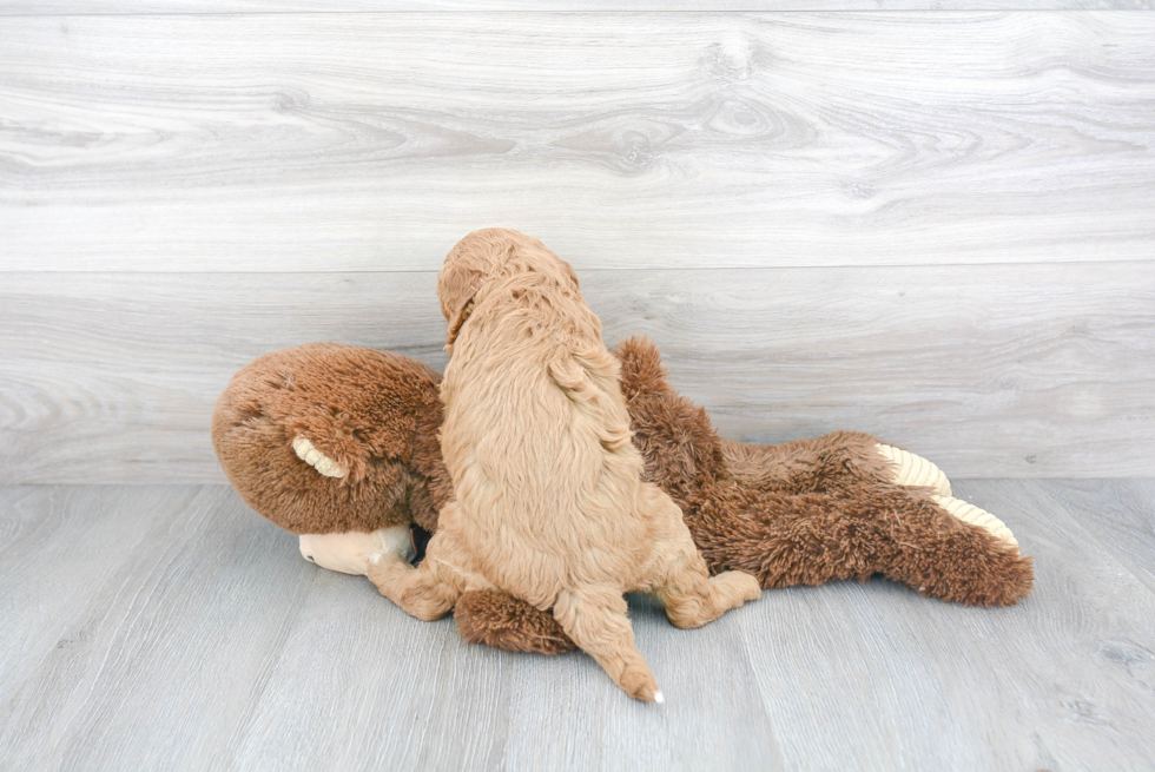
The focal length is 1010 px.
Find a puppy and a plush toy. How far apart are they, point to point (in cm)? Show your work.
Puppy: pixel (549, 469), depth ≈ 65.0 cm
Plush toy: pixel (725, 492), depth ≈ 78.3 cm
Difference across the image ≈ 13.6 cm
Depth difference = 78.3 - 65.0 = 13.3 cm
Total distance = √(difference across the image² + depth difference²) = √(13.6² + 13.3²) = 19.0 cm
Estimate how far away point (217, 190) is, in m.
0.822
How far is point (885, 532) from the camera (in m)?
0.744
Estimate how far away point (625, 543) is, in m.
0.664
